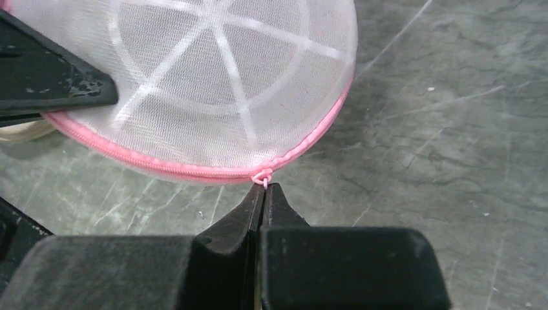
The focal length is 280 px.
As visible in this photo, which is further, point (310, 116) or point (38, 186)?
point (38, 186)

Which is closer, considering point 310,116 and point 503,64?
point 310,116

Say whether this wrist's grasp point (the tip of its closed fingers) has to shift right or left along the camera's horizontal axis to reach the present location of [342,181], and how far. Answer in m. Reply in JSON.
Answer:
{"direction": "right", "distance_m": 0.055}

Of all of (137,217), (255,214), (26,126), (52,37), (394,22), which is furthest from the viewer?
(26,126)

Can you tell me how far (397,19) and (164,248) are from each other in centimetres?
25.6

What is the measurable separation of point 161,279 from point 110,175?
0.990 ft

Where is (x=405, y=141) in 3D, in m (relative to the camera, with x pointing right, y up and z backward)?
(0.095, 0.009, -0.209)

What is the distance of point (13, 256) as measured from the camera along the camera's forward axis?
30.3 cm

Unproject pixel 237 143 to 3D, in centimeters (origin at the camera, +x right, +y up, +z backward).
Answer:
(-2.1, 0.5, -13.9)

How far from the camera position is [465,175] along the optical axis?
0.193m

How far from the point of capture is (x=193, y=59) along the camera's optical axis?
128 millimetres

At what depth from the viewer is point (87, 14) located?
0.119 m

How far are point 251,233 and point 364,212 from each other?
15.0 centimetres

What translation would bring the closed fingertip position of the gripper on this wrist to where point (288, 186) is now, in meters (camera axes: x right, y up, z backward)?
(0.013, -0.008, -0.080)

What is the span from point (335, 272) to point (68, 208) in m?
0.353

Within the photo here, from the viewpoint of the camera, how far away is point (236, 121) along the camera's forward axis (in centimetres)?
13.7

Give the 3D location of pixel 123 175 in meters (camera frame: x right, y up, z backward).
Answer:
(-0.157, -0.022, -0.281)

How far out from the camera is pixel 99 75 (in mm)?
121

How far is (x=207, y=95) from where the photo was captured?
0.132m

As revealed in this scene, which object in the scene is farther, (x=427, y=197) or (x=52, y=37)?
(x=427, y=197)

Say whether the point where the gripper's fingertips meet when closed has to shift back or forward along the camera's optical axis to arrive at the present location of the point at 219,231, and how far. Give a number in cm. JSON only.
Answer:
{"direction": "back", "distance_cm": 6.8}

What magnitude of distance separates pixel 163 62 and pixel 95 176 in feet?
0.742

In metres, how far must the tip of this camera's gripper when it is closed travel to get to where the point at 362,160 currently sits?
0.097

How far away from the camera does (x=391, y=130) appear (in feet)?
0.700

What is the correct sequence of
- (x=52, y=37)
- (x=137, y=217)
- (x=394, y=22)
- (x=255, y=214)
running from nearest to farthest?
(x=255, y=214) < (x=52, y=37) < (x=394, y=22) < (x=137, y=217)

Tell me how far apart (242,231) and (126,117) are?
8.4cm

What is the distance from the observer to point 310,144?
0.475ft
